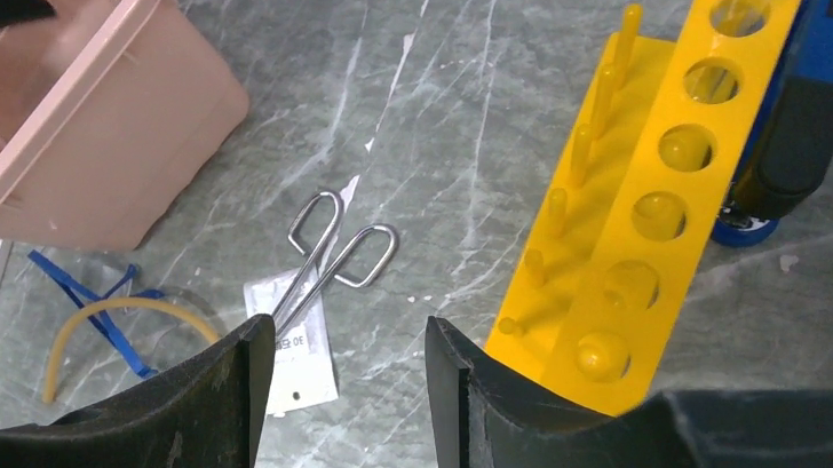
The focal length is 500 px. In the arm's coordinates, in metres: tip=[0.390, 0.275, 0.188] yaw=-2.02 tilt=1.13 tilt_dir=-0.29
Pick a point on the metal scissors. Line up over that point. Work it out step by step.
Metal scissors: pixel (378, 228)
Spot straight below the gripper: (451, 359)
Offset right in the image ≈ -0.047 m
Offset up in the image ≈ 0.090 m
Image right, in the arm's axes = (cos(yaw), sin(yaw)) = (cos(-2.02), sin(-2.02)) = (-0.434, -0.901)
Image up, in the arm's axes = (-sin(yaw), cos(yaw)) = (0.901, -0.434)
Move = offset right × image right + offset up × image up = -0.047 × (-0.434, -0.901) + 0.090 × (0.901, -0.434) = (0.101, 0.003) m
Target = tip + move = (0.390, 0.275) + (0.101, 0.003) = (0.491, 0.278) m
Distance to move = √(0.101² + 0.003²) = 0.101 m
Lined up to begin with (within 0.02 m)? 0.101 ≥ 0.02, so no
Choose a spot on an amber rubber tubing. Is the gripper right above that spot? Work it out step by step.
Amber rubber tubing: pixel (118, 302)
Spot straight below the gripper: (451, 359)
Offset right in the image ≈ -0.236 m
Offset up in the image ≈ 0.042 m
Image right, in the arm's axes = (cos(yaw), sin(yaw)) = (cos(-2.02), sin(-2.02)) = (-0.434, -0.901)
Image up, in the arm's axes = (-sin(yaw), cos(yaw)) = (0.901, -0.434)
Move = offset right × image right + offset up × image up = -0.236 × (-0.434, -0.901) + 0.042 × (0.901, -0.434) = (0.140, 0.194) m
Target = tip + move = (0.390, 0.275) + (0.140, 0.194) = (0.530, 0.469) m
Distance to move = √(0.140² + 0.194²) = 0.239 m
Lined up (within 0.02 m)? 0.239 ≥ 0.02, so no
